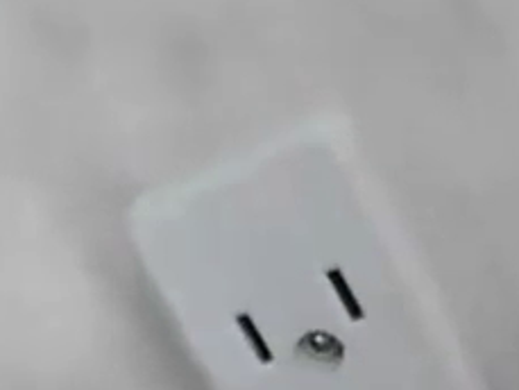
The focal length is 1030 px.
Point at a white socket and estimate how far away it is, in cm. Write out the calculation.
Position in the image: (320, 325)
Endpoints: (210, 386), (430, 277)
Size in pixels = sqrt((430 - 210)^2 + (386 - 277)^2) = 246 px
Real size ≈ 3.0 cm
Depth = focal length * real size / size in pixels = 1030 * 3.0 / 246 = 12.6 cm
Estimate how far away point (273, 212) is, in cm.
12.2
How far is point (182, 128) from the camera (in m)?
0.125
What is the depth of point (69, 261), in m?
0.129
